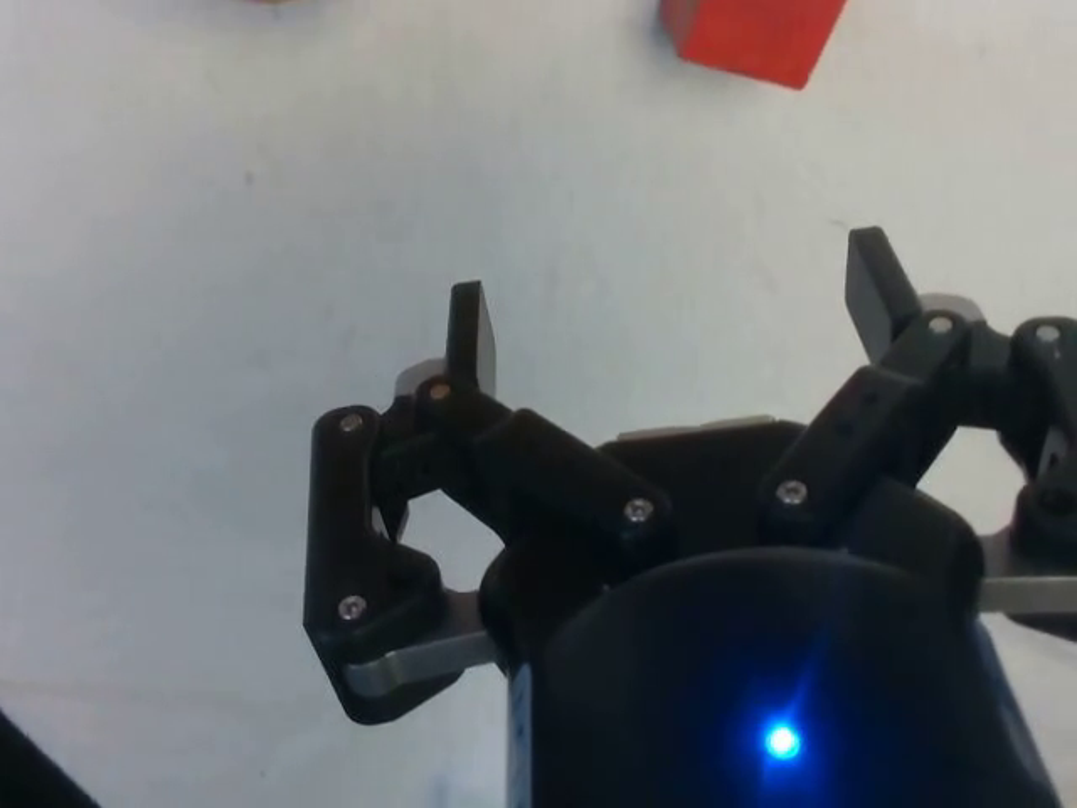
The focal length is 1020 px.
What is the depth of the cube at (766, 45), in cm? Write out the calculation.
True size ≈ 5.2 cm
Edge pixels: (672, 45), (825, 45)
Apparent size = 825 − 672 = 153 px
Distance = focal length × true size ÷ apparent size = 1020 × 5.2 ÷ 153 = 34.7 cm
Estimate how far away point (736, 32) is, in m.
0.350
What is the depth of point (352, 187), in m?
0.431
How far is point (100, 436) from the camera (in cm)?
51.0
